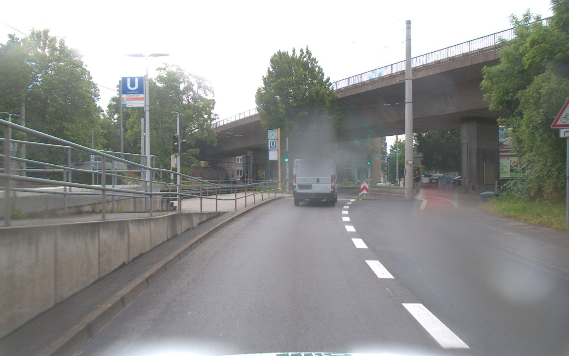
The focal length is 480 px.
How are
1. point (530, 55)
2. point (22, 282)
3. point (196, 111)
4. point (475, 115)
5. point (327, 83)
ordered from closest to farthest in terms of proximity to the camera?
point (22, 282), point (530, 55), point (475, 115), point (327, 83), point (196, 111)

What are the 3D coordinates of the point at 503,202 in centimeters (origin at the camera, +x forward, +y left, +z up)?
(1902, -850, -102)

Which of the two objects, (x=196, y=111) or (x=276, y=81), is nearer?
(x=276, y=81)

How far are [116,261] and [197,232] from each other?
15.5ft

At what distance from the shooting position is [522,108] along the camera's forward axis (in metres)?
15.0

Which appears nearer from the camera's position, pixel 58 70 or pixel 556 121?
pixel 556 121

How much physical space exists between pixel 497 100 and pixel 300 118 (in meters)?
22.3

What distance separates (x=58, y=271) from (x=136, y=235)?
2.73 metres

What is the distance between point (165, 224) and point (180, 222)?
3.95 feet

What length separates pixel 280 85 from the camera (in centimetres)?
3847

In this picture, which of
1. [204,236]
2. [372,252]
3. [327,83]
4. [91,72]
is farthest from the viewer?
[91,72]

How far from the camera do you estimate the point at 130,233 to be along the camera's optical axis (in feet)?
23.8

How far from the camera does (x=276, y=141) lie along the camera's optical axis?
124 feet

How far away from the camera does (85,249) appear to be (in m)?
5.56

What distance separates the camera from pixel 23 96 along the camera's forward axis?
39822 mm

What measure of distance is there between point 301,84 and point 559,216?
29.6 m

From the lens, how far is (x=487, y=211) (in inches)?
707

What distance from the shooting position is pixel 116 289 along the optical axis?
5.66 metres

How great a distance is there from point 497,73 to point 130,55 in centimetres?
1480

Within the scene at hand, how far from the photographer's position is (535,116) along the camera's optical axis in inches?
568

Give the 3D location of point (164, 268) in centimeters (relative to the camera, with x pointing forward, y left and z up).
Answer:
(717, 186, -133)

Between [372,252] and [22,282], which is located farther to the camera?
[372,252]

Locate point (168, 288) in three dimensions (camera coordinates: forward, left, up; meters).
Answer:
(6.47, 1.63, -1.46)
